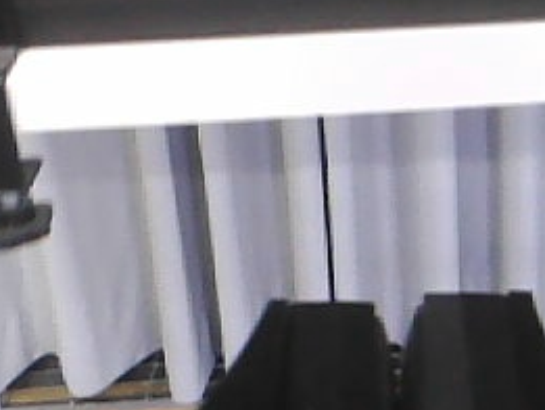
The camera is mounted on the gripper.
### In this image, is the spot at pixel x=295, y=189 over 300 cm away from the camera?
nope

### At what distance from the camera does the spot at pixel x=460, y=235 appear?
I'd say 136.5 cm.

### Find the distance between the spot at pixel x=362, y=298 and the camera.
The spot at pixel x=362, y=298 sits about 133.0 cm away.

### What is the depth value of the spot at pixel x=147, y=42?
It's roughly 48.0 cm from the lens.

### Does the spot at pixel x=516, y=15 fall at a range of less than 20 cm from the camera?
nope

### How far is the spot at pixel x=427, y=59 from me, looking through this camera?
Its depth is about 46.2 cm.

